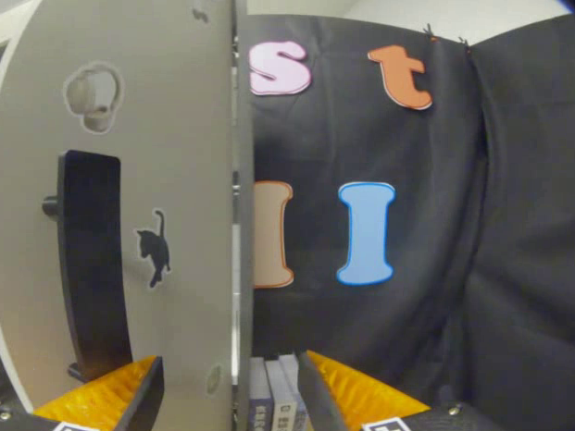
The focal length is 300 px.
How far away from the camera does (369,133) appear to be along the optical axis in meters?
0.811

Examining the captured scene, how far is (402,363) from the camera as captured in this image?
843 mm

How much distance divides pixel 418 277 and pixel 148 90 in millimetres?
871

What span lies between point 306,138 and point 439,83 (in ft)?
1.734

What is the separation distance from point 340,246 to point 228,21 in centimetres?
67.5

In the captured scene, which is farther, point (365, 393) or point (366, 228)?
point (366, 228)

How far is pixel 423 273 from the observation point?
0.820m

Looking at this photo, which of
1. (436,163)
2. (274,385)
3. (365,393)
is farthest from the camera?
(436,163)

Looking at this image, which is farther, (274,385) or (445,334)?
(445,334)

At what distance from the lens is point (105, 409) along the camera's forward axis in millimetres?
67

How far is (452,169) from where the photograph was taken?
0.807 meters

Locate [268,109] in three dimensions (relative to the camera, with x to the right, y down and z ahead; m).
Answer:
(-0.041, -0.346, 0.804)

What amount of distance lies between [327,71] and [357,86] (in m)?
0.104

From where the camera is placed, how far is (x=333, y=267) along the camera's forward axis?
0.818 metres

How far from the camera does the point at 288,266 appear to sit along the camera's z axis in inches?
32.10

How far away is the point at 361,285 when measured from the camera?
0.820 metres

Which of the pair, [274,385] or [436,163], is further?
[436,163]

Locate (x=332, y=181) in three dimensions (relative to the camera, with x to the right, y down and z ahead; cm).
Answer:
(12.8, -10.6, 81.4)

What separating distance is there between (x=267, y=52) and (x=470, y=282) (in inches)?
41.14

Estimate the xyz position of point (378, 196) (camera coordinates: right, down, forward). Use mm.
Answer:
(259, -63, 815)

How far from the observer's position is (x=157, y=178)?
18.5 cm

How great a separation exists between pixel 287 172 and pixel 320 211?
0.494 ft

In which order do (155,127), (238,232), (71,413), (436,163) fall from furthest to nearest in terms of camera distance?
(436,163) > (238,232) > (155,127) > (71,413)
